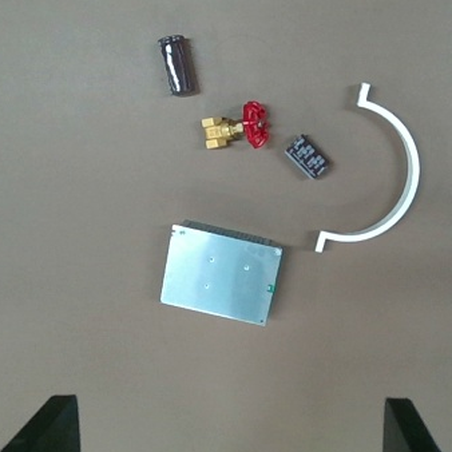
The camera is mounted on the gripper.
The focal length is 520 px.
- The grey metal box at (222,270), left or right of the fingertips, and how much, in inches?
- Roughly 1.5 inches to the left for the grey metal box at (222,270).
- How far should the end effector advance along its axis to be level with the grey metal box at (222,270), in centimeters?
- I'd say 44.4 centimeters.
